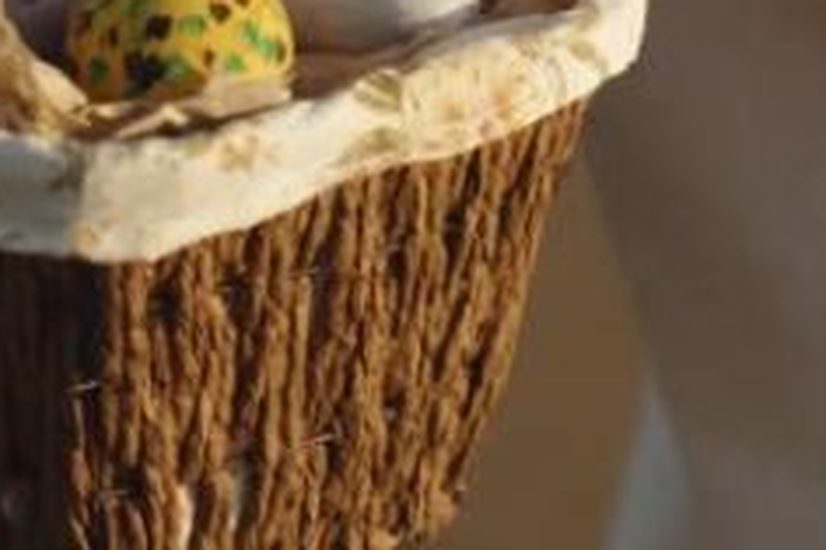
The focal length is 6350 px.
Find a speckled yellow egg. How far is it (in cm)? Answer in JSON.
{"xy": [176, 22], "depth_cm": 141.4}
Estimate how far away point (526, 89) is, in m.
1.413
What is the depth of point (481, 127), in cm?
140.7
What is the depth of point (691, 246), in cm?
160.8
